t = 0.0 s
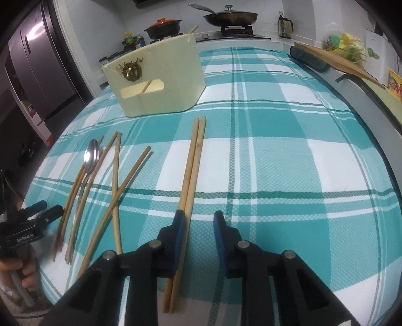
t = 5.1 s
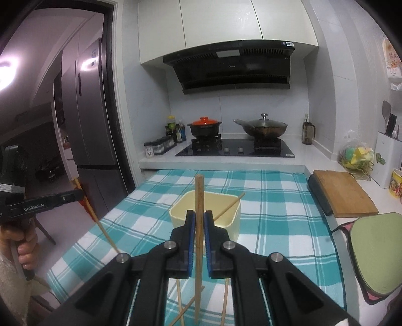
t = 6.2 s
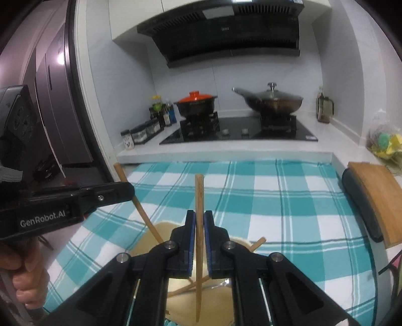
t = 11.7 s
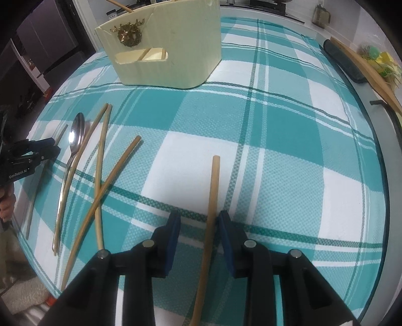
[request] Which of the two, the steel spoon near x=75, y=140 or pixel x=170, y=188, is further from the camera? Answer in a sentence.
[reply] Between the steel spoon near x=75, y=140 and pixel x=170, y=188, the greater distance from the camera belongs to the steel spoon near x=75, y=140.
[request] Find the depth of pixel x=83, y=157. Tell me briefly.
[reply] Along the camera's viewing axis, pixel x=83, y=157 is 6.4 in out.
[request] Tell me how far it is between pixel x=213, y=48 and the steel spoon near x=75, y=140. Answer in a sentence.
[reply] The Euclidean distance from pixel x=213, y=48 to the steel spoon near x=75, y=140 measures 9.2 in.
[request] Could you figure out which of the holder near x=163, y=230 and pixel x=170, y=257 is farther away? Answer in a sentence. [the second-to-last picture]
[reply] Of the two, the holder near x=163, y=230 and pixel x=170, y=257, the farther is the holder near x=163, y=230.
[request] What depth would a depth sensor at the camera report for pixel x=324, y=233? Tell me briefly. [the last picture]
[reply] Pixel x=324, y=233 appears at a camera distance of 4.1 in.
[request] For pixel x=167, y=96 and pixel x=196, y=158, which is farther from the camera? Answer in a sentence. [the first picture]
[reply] Between pixel x=167, y=96 and pixel x=196, y=158, the one lying at greater depth is pixel x=167, y=96.
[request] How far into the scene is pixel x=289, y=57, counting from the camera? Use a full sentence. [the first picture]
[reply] The distance between the camera and pixel x=289, y=57 comes out to 15.8 in.
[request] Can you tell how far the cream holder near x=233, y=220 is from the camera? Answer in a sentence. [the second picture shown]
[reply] In camera coordinates, the cream holder near x=233, y=220 has a depth of 12.9 in.
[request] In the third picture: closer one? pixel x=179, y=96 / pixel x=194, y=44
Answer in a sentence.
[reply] Comparing how far pixel x=179, y=96 and pixel x=194, y=44 are from the camera, the nearer is pixel x=194, y=44.
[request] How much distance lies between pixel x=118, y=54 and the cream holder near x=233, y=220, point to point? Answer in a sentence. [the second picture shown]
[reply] The segment joining pixel x=118, y=54 and the cream holder near x=233, y=220 has a length of 43.4 in.
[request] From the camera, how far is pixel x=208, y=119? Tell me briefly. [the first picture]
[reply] The camera depth at pixel x=208, y=119 is 8.4 in.
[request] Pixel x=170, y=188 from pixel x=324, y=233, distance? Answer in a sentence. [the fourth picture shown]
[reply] The direct distance between pixel x=170, y=188 and pixel x=324, y=233 works out to 6.2 in.
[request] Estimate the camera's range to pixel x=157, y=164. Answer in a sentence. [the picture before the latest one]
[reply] From where the picture was taken, pixel x=157, y=164 is about 26.5 in away.
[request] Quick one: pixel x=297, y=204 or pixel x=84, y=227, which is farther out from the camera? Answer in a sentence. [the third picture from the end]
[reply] Of pixel x=84, y=227 and pixel x=297, y=204, the more remote from the camera is pixel x=84, y=227.
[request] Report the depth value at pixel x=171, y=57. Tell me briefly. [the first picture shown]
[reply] Pixel x=171, y=57 sits 6.7 in from the camera.
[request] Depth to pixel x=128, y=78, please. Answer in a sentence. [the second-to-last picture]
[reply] From where the picture was taken, pixel x=128, y=78 is about 30.6 in away.
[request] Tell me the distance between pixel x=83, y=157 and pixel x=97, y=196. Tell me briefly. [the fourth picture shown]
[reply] Straight-line distance, pixel x=83, y=157 to pixel x=97, y=196: 2.9 in.
